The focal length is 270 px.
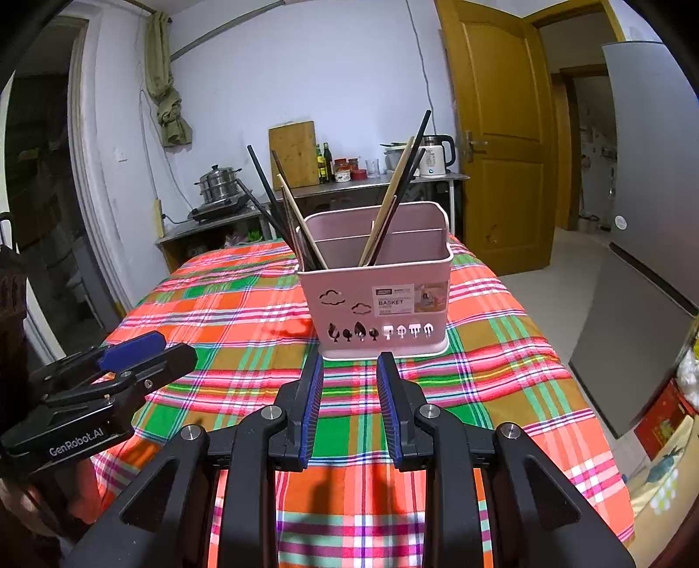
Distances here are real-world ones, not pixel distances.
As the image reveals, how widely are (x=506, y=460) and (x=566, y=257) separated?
2.611 metres

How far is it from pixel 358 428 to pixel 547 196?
6.479ft

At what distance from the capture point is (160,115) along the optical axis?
3.757 feet

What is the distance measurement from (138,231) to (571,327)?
2485 millimetres

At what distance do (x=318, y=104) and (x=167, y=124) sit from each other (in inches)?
40.94

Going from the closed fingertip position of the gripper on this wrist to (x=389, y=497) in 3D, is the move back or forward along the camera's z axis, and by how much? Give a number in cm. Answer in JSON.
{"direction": "forward", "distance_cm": 1.9}

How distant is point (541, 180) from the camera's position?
4.371 feet

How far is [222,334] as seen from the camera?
1.184 feet

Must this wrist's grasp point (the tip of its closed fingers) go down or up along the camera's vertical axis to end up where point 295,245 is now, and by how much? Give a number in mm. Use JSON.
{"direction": "up", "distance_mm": 82}

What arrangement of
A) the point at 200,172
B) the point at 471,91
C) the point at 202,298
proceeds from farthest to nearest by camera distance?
the point at 200,172 > the point at 471,91 > the point at 202,298

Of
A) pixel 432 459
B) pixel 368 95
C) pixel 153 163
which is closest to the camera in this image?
pixel 432 459

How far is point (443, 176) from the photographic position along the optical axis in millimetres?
1240

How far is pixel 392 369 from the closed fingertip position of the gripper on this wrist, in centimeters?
3.0

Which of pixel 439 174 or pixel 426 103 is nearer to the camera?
pixel 439 174

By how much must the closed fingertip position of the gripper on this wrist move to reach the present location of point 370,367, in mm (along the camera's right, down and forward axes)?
(23, 40, 142)

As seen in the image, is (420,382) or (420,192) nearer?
(420,382)

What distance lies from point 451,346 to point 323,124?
5.479 feet

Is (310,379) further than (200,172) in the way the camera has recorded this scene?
No

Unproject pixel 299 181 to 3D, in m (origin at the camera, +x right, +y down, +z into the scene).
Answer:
(-0.301, -0.710, 1.585)

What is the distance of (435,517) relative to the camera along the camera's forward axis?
41mm

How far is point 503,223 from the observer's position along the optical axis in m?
1.478

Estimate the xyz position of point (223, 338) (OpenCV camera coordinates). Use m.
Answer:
(-0.176, 0.064, 0.351)

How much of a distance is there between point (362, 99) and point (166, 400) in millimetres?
1810

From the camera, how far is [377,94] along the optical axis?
1379mm

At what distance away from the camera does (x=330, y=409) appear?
0.231 metres

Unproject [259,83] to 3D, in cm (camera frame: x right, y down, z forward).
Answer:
(-57.6, -137.2, 129.1)

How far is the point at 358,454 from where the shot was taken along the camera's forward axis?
0.184 m
